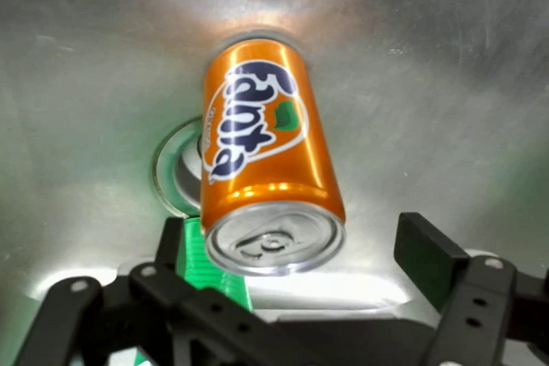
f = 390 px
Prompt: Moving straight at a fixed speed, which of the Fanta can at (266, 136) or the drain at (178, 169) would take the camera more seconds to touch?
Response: the drain

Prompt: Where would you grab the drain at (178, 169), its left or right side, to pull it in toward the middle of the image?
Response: right

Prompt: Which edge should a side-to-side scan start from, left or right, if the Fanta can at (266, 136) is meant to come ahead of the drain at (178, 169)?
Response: right

